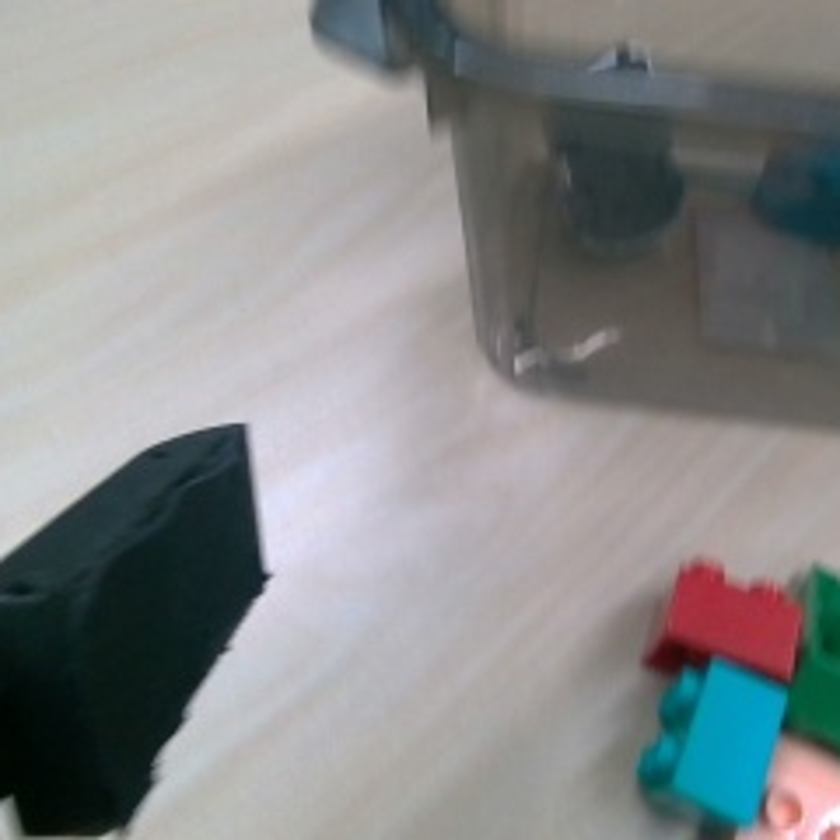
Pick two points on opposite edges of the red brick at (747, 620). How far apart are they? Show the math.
True size ≈ 3.4 cm
Edges: (663, 613), (803, 626)
Size in the image = sqrt((803 - 663)^2 + (626 - 613)^2) = 141 px
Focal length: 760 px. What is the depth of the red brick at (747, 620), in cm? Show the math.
Distance from the camera = focal length * true size / size in the image = 760 * 3.4 / 141 = 18.3 cm
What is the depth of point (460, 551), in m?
0.222
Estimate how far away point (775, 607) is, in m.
0.186
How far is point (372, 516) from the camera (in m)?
0.226
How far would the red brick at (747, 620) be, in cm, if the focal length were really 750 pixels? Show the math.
Distance from the camera = focal length * true size / size in the image = 750 * 3.4 / 141 = 18.1 cm
